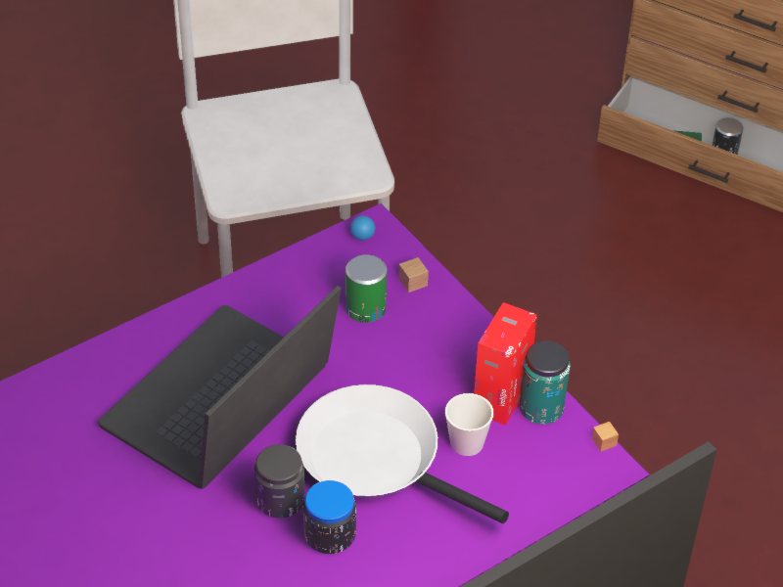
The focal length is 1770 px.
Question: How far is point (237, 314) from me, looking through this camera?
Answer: 3.23m

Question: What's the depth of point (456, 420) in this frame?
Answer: 3.04m

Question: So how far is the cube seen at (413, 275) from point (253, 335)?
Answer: 0.32m

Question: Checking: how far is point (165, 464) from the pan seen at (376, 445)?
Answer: 0.36m

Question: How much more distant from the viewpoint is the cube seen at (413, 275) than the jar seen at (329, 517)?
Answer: 0.45m

